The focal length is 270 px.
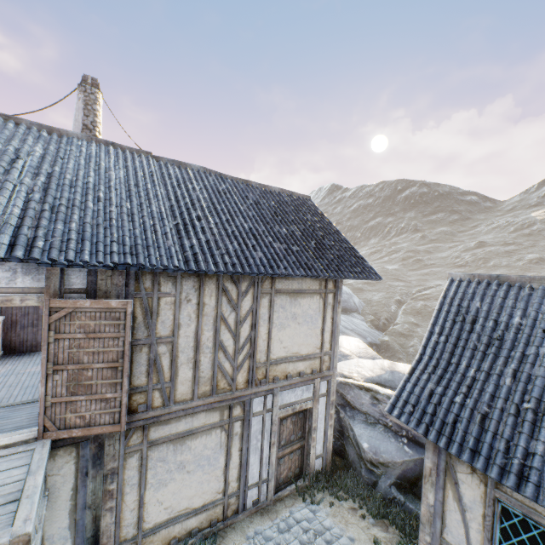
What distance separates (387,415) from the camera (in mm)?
5711

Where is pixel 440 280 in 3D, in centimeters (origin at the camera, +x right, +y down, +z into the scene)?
(2932, 141, 4750)

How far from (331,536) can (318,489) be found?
48.5 inches

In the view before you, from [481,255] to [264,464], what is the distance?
62489 millimetres

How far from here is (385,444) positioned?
7.58 metres

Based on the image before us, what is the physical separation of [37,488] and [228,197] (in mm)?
6676

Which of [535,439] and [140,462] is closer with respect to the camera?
[535,439]

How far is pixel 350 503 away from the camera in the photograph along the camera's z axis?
7.05m

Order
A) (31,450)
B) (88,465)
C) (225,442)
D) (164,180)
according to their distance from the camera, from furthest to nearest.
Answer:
(164,180) → (225,442) → (88,465) → (31,450)

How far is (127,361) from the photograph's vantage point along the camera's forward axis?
457 cm

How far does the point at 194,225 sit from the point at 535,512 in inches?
296

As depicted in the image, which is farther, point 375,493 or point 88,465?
point 375,493

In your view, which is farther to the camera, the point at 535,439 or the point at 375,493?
the point at 375,493

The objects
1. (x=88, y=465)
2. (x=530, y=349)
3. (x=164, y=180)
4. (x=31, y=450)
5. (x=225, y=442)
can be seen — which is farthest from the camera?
(x=164, y=180)

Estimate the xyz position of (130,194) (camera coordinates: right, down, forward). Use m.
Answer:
(-3.00, -1.65, 5.76)

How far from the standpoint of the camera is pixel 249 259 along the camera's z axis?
19.2 feet

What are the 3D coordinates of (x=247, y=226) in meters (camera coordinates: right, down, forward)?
(-0.65, -1.20, 7.05)

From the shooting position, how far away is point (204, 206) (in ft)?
22.3

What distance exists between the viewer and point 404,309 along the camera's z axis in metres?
38.1

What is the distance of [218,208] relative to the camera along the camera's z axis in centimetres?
698

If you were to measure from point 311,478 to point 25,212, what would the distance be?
8.87 metres

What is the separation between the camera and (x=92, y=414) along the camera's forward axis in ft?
14.6

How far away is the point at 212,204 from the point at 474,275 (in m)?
6.70
